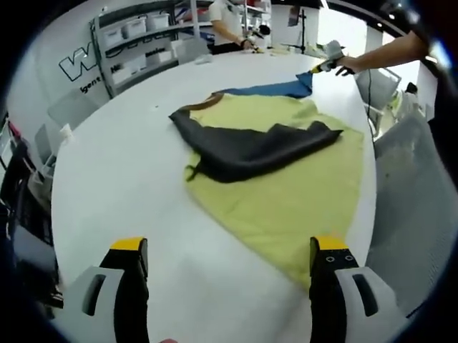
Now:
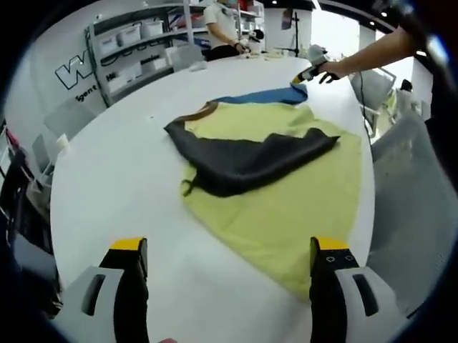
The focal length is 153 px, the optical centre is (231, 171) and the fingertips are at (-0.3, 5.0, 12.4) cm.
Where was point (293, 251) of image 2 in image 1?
[294, 241]
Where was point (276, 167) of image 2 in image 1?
[280, 157]
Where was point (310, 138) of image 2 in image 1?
[314, 130]
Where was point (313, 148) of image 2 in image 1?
[316, 140]
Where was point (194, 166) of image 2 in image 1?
[198, 152]
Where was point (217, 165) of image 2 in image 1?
[221, 152]
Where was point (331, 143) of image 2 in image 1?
[334, 136]
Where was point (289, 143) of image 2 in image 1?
[293, 134]
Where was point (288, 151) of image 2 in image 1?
[291, 141]
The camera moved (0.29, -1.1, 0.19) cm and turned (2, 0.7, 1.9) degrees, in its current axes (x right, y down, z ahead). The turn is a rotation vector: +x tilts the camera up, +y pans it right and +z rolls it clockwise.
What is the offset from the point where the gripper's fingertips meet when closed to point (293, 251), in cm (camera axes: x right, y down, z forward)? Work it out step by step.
Match in image 1: (294, 241)
Lens distortion: too large to triangulate
Estimated depth ≈ 15.0 cm
Right of the camera ≈ 7.2 cm
Down from the camera ≈ 9.4 cm
Offset = (right, down, depth) − fingertips = (7.2, 9.4, 15.0) − (-0.3, 5.0, 12.4) = (7.5, 4.4, 2.6) cm
Is that point where the fingertips would close? no
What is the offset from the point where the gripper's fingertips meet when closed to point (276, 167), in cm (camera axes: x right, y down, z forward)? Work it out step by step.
Match in image 1: (280, 157)
Lens distortion: small
With the camera's turn undone = (280, 157) rotated by (-2, -0.7, -1.9) degrees = (277, 161)
Shift in y = 161 − 167 = -6 px, too small to triangulate
Estimated depth ≈ 22.0 cm
Right of the camera = (x − centre x) × depth / focal length = (276 − 231) × 22.0 / 153 = 6.5 cm
Down from the camera = (y − centre y) × depth / focal length = (167 − 171) × 22.0 / 153 = -0.6 cm
Offset = (right, down, depth) − fingertips = (6.5, -0.6, 22.0) − (-0.3, 5.0, 12.4) = (6.8, -5.6, 9.6) cm
Is that point where the fingertips would close? no
